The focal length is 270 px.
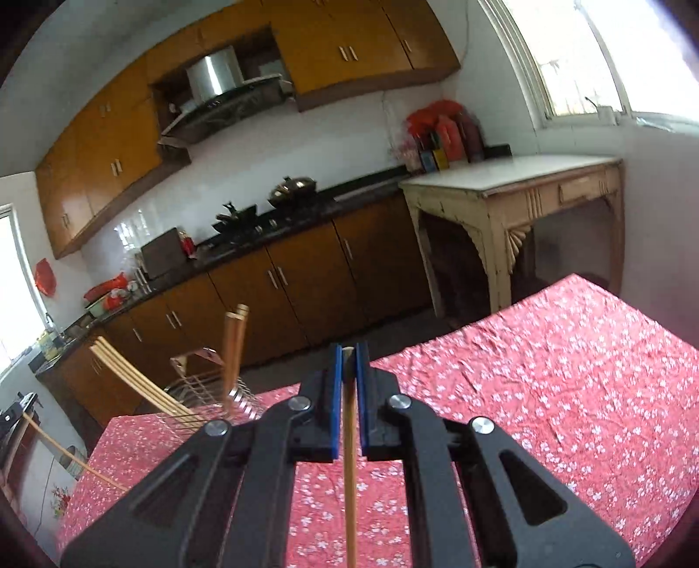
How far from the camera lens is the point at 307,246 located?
1363 millimetres

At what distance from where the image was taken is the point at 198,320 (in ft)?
4.692

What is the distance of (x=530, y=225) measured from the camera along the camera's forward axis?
1.999ft

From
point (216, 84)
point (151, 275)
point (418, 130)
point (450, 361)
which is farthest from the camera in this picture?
point (151, 275)

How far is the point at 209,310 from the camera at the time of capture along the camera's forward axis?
141.8 centimetres

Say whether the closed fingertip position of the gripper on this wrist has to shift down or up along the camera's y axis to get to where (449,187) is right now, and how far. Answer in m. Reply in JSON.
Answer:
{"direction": "up", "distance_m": 0.325}

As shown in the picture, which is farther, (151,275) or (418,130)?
(151,275)

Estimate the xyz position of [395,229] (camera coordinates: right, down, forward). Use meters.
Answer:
(0.245, -0.295, 1.384)

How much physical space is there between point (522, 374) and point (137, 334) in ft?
6.695

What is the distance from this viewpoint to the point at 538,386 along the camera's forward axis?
0.269 meters

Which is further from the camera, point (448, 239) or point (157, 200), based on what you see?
point (157, 200)

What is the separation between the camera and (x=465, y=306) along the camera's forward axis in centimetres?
109.3

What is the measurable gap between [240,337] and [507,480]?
9.21 inches

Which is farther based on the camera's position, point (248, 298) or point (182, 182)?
point (182, 182)

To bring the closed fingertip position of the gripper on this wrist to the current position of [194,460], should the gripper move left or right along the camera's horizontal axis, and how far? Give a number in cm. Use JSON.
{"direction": "left", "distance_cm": 4.5}

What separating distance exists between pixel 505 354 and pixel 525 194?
471mm

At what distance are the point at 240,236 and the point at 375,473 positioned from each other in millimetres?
1570

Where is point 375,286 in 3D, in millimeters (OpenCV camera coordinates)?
(150, 7, 1498)

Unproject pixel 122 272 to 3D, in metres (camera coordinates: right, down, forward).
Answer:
(-1.941, -0.110, 1.704)

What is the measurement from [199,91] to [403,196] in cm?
145.0

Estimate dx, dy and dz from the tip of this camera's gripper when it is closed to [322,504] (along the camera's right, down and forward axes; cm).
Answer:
(-3.0, 21.1, 9.8)

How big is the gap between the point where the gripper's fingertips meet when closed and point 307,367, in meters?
1.445

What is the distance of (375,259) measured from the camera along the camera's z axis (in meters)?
1.436

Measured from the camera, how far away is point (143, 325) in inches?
54.79

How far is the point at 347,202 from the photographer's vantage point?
57.65 inches

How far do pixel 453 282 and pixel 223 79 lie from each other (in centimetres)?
175.2

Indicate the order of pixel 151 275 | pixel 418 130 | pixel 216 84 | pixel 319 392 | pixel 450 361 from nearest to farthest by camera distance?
pixel 319 392
pixel 450 361
pixel 216 84
pixel 418 130
pixel 151 275
